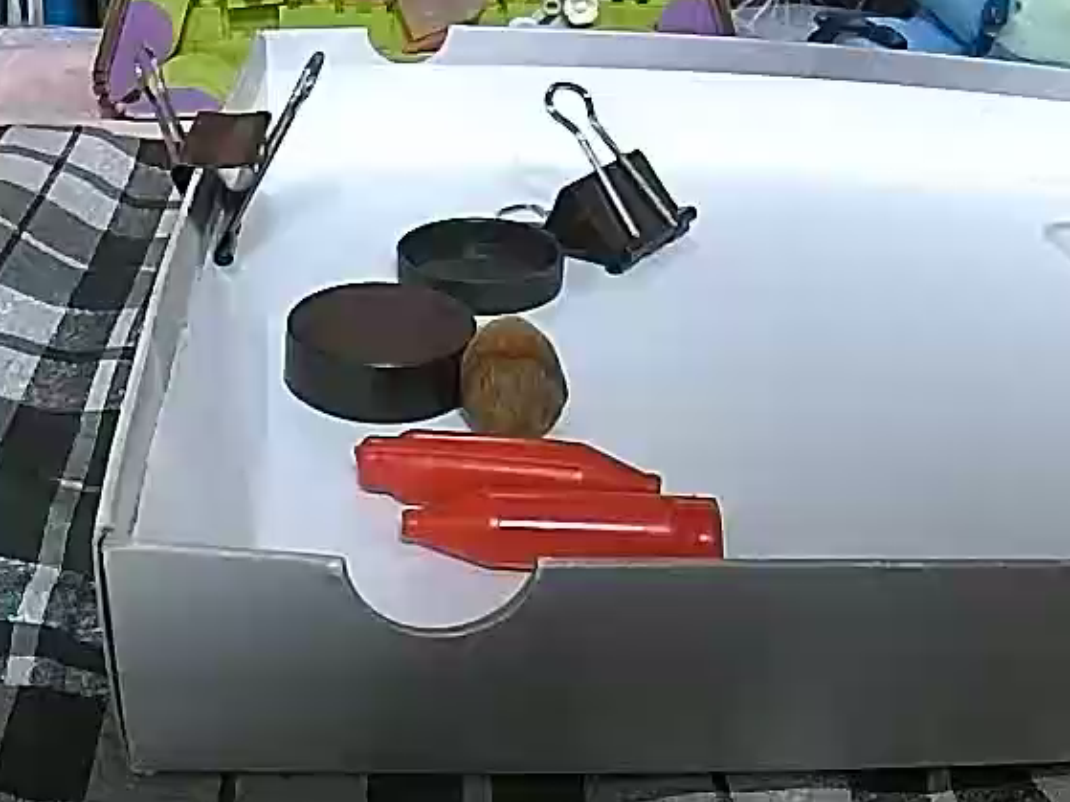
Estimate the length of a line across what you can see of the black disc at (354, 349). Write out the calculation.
Actual size ≈ 3.0 cm
Edges: (283, 346), (461, 355)
Size in the image = √((461 - 283)² + (355 - 346)²) = 178 px
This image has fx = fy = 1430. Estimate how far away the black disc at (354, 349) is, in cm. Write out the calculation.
Distance = focal length · actual size / size in the image = 1430 · 3.0 / 178 = 24.1 cm
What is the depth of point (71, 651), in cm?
18.7
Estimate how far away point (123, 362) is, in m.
0.255
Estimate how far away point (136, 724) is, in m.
0.165
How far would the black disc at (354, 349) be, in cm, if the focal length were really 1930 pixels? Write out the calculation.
Distance = focal length · actual size / size in the image = 1930 · 3.0 / 178 = 32.5 cm
